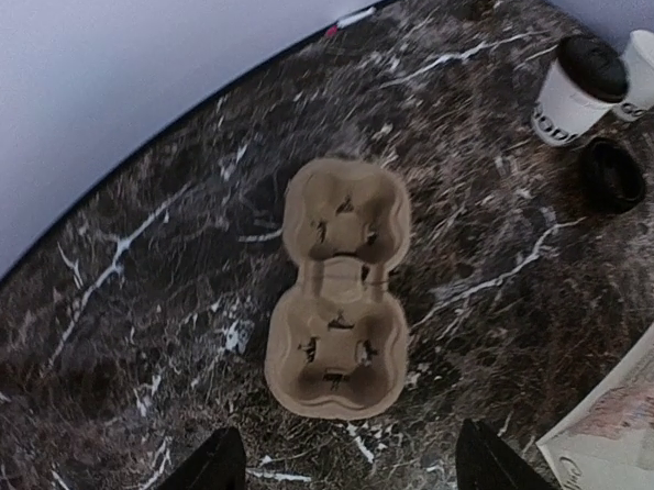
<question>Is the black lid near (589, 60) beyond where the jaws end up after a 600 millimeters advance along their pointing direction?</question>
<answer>No</answer>
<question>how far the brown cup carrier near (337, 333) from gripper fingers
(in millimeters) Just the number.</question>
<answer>229</answer>
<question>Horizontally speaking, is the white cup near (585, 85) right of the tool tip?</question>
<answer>Yes</answer>
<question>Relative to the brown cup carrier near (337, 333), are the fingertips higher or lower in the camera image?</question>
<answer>Lower</answer>
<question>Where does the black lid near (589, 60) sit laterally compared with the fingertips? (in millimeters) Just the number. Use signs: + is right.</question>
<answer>234</answer>
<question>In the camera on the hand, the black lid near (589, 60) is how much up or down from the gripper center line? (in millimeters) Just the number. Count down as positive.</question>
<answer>-137</answer>
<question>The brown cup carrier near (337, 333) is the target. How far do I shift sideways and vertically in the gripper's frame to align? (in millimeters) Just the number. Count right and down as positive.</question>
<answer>-8, 112</answer>
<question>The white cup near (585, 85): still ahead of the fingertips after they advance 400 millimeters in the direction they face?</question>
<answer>No</answer>
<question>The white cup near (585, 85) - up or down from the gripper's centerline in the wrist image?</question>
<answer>up</answer>
